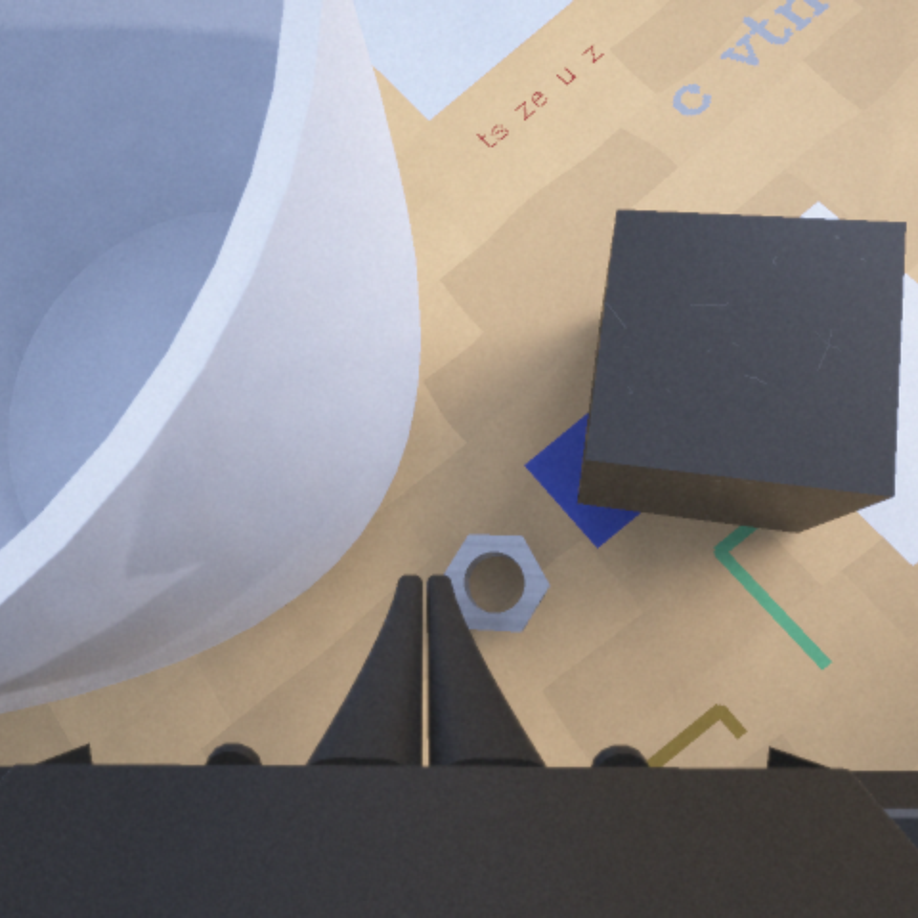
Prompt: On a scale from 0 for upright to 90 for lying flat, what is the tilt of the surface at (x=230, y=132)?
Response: 12 degrees

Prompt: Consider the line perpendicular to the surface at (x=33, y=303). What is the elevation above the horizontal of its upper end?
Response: 16 degrees

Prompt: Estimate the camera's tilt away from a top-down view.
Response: 14 degrees

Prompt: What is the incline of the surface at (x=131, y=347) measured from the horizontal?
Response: 0 degrees

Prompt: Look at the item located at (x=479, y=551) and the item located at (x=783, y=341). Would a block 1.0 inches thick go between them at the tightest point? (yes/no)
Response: no

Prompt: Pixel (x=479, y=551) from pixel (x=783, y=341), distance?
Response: 2.7 inches

